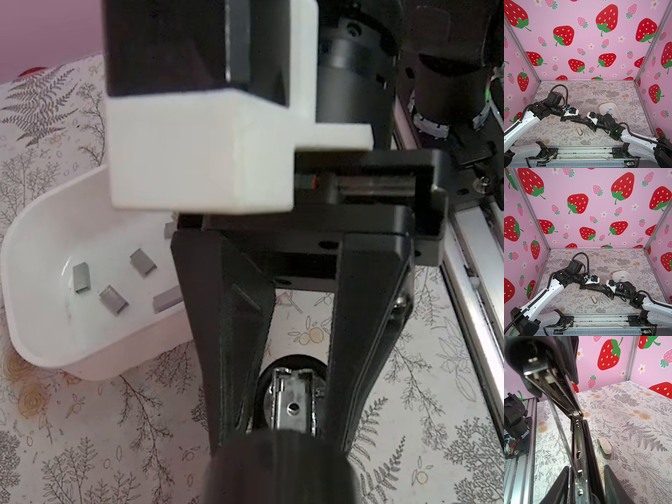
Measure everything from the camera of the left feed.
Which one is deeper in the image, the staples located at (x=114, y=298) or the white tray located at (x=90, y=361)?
The staples.
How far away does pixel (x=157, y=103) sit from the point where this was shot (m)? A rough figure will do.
Depth: 0.10 meters.
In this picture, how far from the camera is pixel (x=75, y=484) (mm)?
370 millimeters or so.
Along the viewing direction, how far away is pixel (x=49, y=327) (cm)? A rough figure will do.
The camera is 42 centimeters from pixel (x=49, y=327).
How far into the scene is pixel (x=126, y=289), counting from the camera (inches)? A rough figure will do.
Maybe 18 inches.
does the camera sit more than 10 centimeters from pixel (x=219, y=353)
yes
